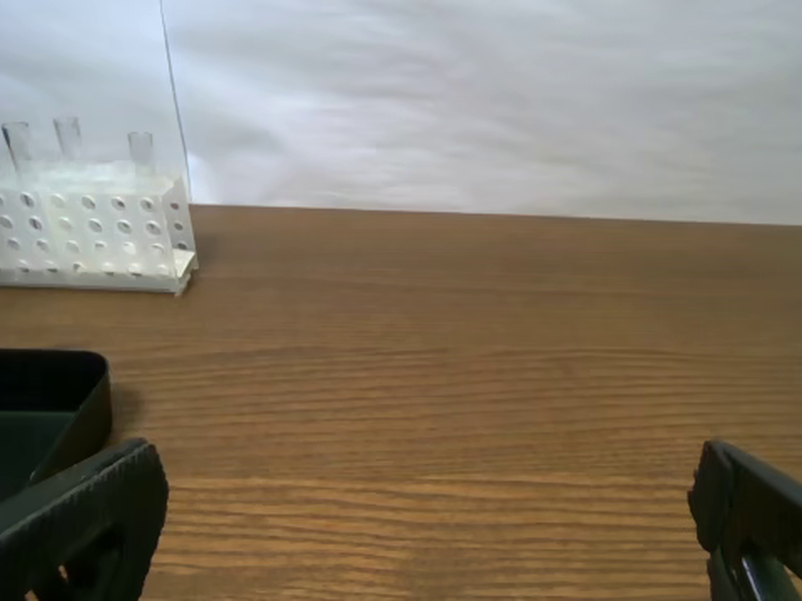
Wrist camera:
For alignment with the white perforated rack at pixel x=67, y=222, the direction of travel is left.
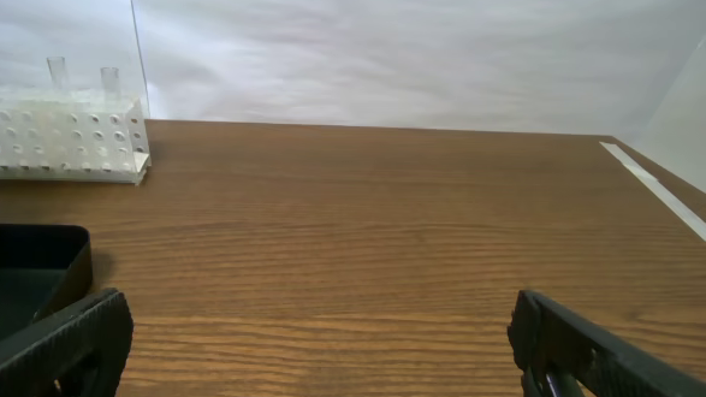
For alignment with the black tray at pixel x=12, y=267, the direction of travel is left.
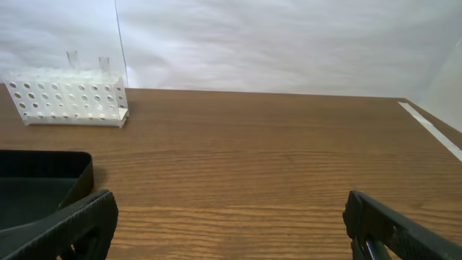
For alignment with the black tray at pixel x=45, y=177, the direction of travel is left.
